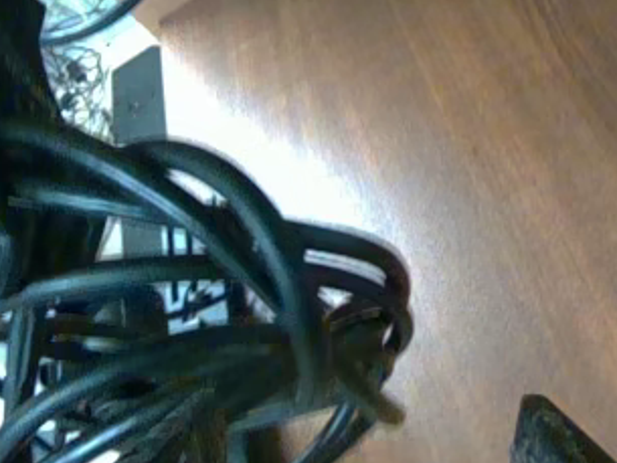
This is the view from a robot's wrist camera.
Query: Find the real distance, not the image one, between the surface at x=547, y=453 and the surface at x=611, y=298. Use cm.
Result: 37.5 cm
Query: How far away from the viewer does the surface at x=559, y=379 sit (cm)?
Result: 40.7 cm
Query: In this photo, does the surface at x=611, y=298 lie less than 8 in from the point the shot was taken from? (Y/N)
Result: N
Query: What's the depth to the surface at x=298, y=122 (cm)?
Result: 64.1 cm
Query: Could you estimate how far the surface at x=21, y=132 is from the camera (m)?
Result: 0.123 m
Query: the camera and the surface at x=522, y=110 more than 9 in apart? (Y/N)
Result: Y
